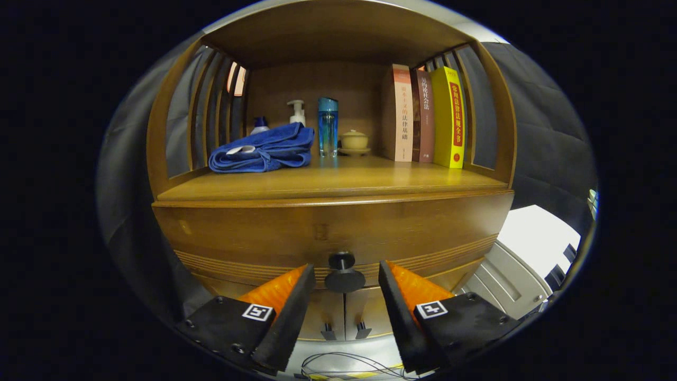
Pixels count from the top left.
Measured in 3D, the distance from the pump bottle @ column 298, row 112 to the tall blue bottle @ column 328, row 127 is 10.1 centimeters.
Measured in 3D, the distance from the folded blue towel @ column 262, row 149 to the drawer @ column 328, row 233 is 18.3 centimeters.
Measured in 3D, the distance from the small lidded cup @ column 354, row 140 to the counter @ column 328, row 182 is 27.7 centimeters.
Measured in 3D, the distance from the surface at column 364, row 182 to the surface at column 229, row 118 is 41.3 centimeters.
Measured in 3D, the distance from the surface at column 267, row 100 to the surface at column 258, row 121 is 9.5 centimeters.
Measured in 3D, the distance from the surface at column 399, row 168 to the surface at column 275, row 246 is 22.6 centimeters.
